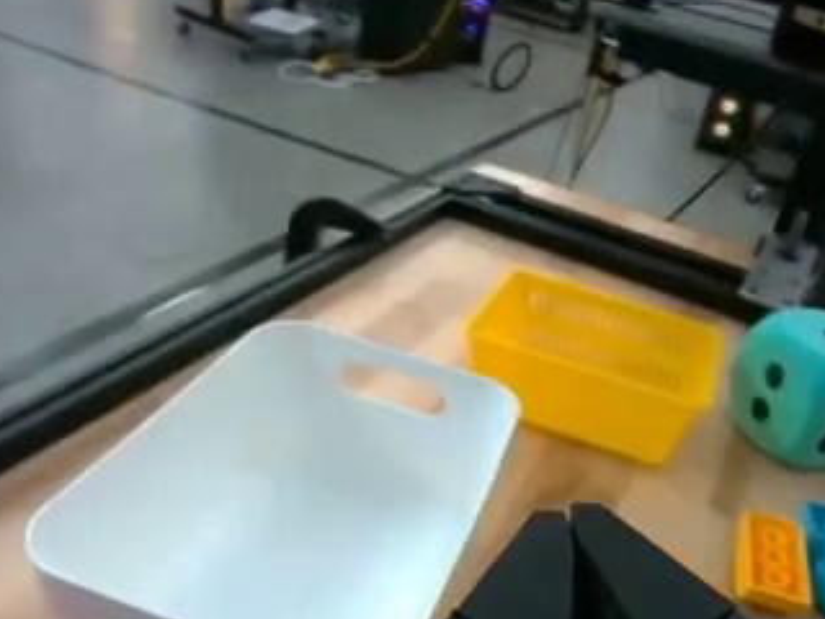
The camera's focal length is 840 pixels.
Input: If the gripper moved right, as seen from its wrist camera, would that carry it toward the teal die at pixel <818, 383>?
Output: yes
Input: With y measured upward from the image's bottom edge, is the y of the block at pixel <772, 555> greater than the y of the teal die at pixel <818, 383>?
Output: no
